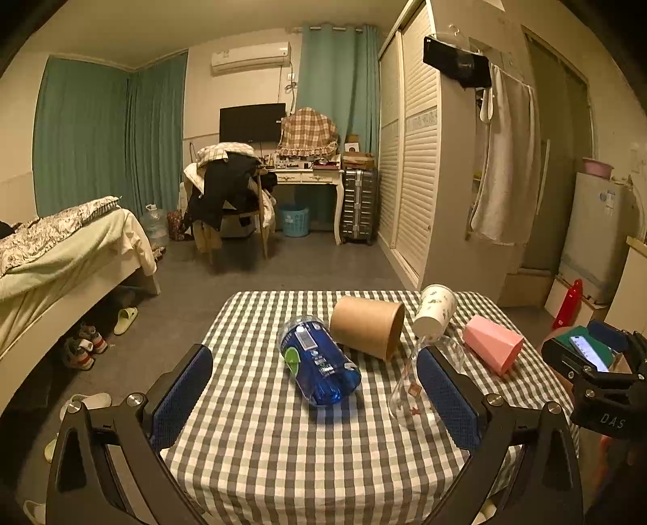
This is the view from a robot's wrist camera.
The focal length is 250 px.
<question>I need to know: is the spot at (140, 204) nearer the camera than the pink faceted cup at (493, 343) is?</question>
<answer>no</answer>
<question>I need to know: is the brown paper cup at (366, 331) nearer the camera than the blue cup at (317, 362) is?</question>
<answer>no</answer>
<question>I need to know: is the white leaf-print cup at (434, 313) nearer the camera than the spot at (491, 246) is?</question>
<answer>yes</answer>
